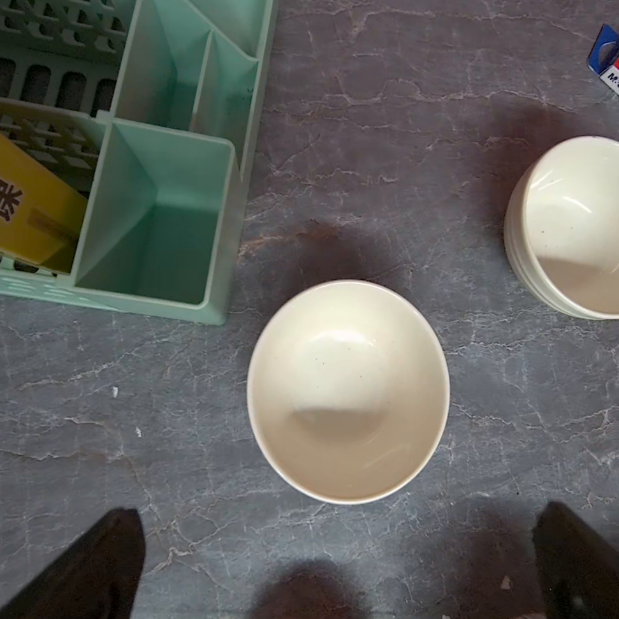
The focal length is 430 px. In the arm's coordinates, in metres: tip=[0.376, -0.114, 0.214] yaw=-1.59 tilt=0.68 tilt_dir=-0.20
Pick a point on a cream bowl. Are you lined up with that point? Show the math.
Cream bowl: at (347, 371)
Going straight down, the gripper lands at: (295, 429)
Error right in the image ~ 0.035 m
Error up in the image ~ 0.034 m
Image right, in the arm's axes = (cos(yaw), sin(yaw)) = (cos(-1.59), sin(-1.59)) = (-0.019, -1.000)
Image up, in the arm's axes = (-sin(yaw), cos(yaw)) = (1.000, -0.019)
Move = error right * image right + error up * image up = 0.035 * (-0.019, -1.000) + 0.034 * (1.000, -0.019) = (0.033, -0.036) m
Target = tip + move = (0.376, -0.114) + (0.033, -0.036) = (0.409, -0.150) m
Distance to move = sqrt(0.033**2 + (-0.036)**2) = 0.049 m
Lined up (within 0.02 m)? 0.049 >= 0.02, so no
